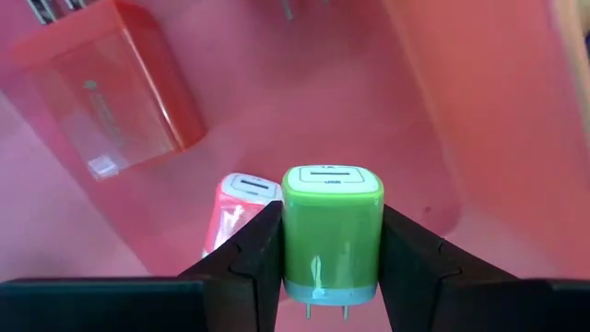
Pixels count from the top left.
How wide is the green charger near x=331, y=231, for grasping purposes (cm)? 2.7 cm.
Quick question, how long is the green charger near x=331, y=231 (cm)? 4.2 cm.
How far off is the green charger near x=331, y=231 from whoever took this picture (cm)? 7.9 cm.
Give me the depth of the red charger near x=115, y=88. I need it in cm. 10.3 cm.
